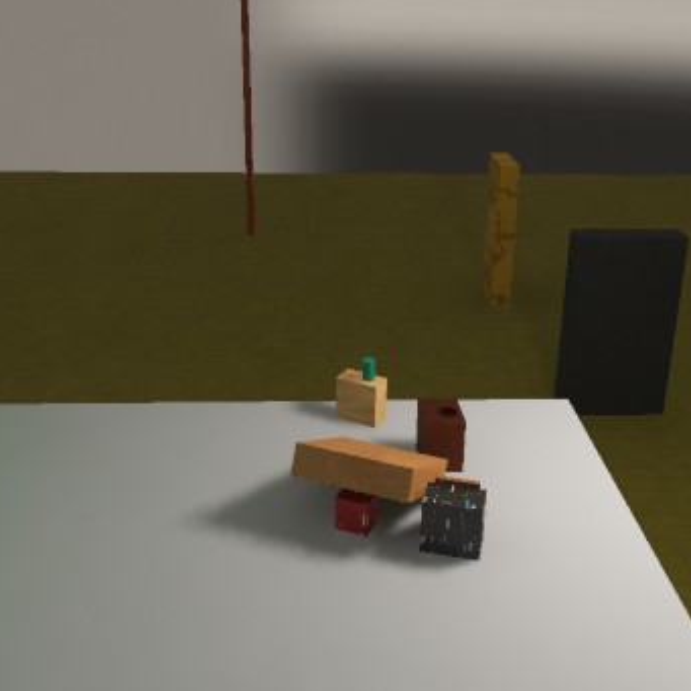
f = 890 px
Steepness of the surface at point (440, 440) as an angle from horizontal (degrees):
90 deg
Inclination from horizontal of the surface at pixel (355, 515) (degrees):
90 deg
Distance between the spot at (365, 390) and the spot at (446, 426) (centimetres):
16 centimetres
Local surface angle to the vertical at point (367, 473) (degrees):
26 deg
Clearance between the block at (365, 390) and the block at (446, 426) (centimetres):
8 centimetres
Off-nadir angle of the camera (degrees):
66 deg
